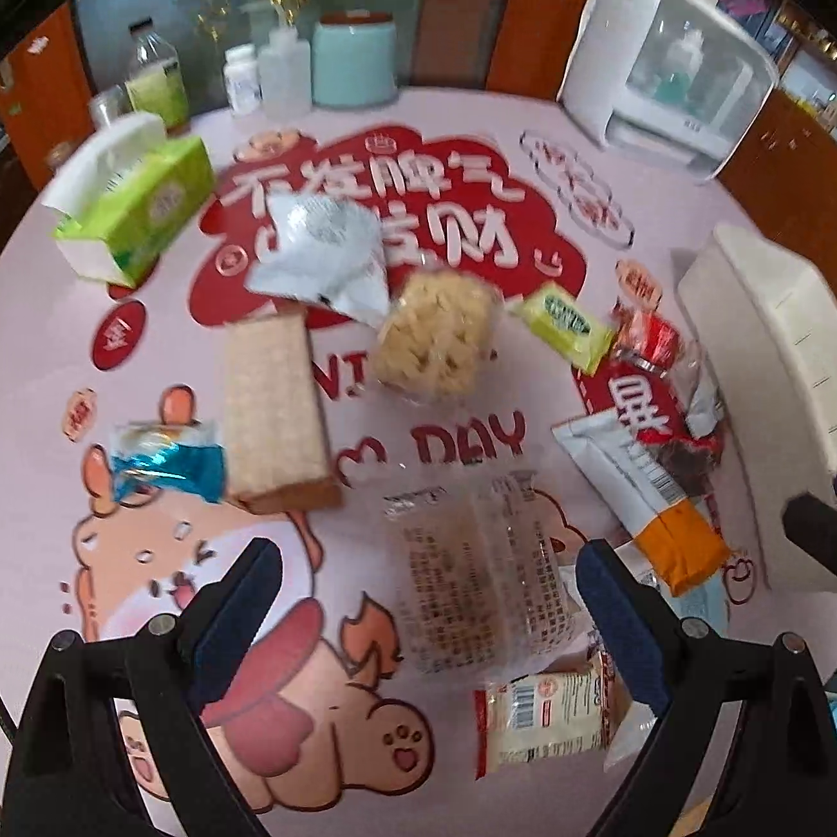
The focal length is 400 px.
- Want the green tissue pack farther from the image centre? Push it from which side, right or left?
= right
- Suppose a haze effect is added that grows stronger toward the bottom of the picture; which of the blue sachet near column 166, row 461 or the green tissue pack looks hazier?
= the blue sachet
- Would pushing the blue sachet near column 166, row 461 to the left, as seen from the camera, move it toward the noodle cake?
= no
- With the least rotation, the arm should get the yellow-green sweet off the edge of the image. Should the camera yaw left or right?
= left
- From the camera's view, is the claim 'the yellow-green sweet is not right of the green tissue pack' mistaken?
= yes
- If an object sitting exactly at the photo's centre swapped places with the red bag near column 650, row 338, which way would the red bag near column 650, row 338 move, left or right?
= left
